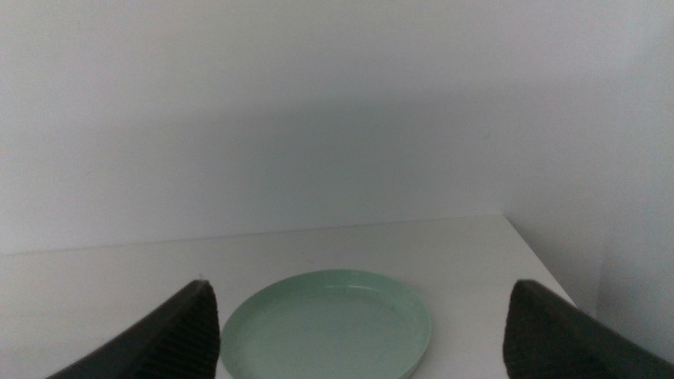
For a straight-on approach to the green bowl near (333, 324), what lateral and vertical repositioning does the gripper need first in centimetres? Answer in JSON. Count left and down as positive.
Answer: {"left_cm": 1.2, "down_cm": 21.0}
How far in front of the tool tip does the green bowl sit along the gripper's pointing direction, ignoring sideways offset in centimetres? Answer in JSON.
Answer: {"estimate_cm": 28.3}
